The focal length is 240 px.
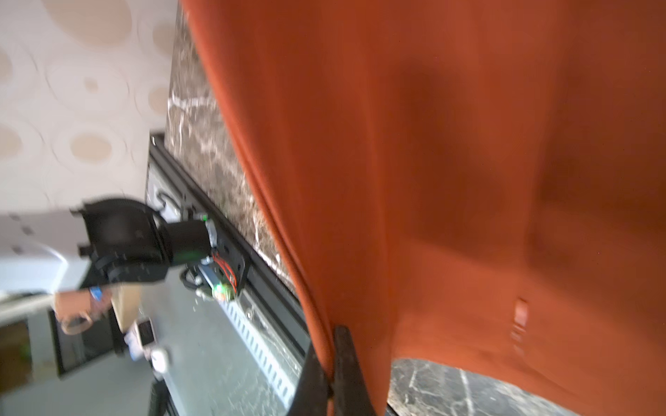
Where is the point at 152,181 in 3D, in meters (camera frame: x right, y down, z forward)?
(-0.406, -0.056, 0.525)

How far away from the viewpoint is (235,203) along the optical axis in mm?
335

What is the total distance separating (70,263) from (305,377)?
293 millimetres

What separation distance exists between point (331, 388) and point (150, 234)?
315 mm

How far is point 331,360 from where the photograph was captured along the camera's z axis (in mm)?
76

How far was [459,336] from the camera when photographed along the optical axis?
0.165 meters

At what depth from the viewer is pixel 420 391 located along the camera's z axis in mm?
192

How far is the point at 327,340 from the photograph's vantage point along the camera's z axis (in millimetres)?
80

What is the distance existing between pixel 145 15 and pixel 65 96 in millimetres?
191

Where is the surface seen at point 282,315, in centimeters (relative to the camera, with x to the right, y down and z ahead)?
(-6.2, 12.3, 28.8)

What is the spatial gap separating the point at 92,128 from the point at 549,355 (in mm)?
697

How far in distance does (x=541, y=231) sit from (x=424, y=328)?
9.8 centimetres

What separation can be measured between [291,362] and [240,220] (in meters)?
0.182

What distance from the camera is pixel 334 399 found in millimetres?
65

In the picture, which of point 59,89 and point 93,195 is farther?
point 93,195

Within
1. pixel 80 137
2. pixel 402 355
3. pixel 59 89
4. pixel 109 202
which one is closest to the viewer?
pixel 402 355

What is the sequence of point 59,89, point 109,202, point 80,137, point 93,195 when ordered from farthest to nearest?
point 93,195 > point 80,137 > point 59,89 > point 109,202

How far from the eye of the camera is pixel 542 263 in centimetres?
13.3

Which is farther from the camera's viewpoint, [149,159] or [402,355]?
[149,159]

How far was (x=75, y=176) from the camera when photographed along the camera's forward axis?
18.16 inches

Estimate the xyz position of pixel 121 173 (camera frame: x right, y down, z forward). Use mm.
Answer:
(-464, -71, 512)

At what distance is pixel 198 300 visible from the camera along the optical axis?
424 mm

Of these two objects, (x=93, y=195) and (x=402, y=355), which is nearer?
(x=402, y=355)
